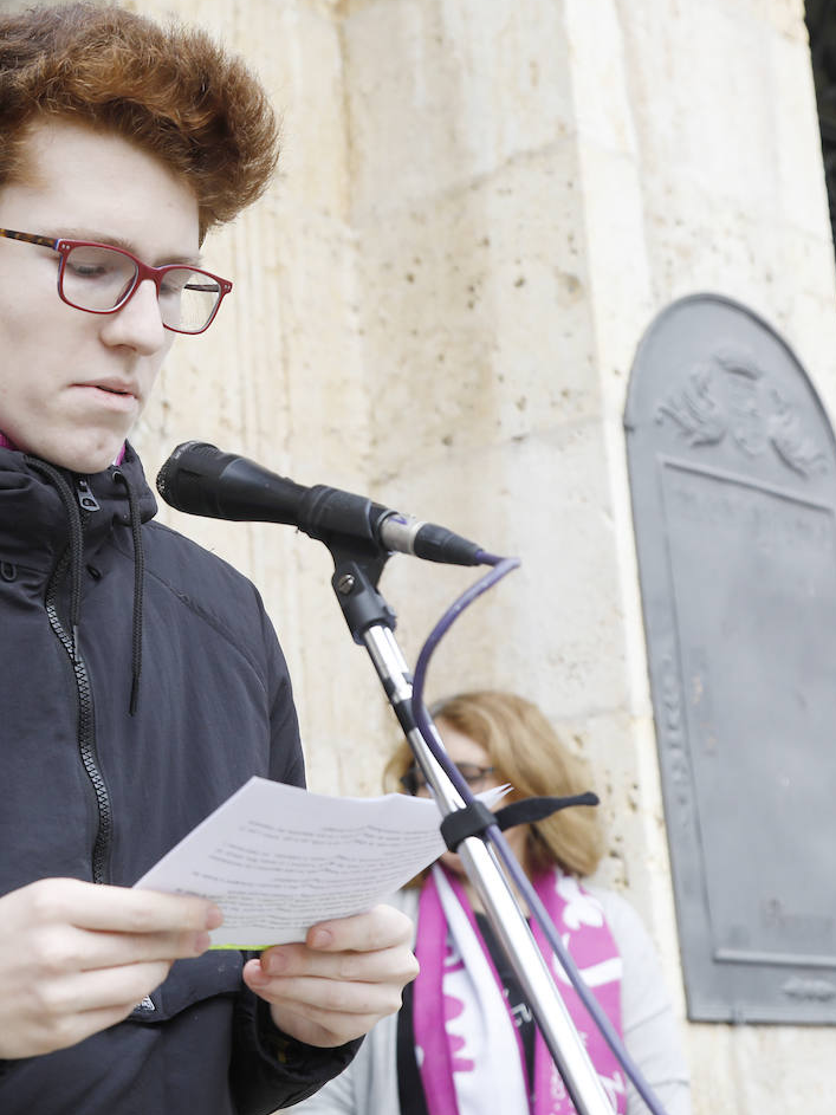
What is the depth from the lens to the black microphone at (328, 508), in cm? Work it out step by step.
Edges: (169, 455), (494, 563)
Actual size across the view ≈ 29.3 cm
Size in pixels = √((494 - 169)² + (563 - 455)²) = 342 px
Focal length ≈ 1910 px
Distance from the camera = focal length · actual size / size in pixels = 1910 · 29.3 / 342 = 163.6 cm
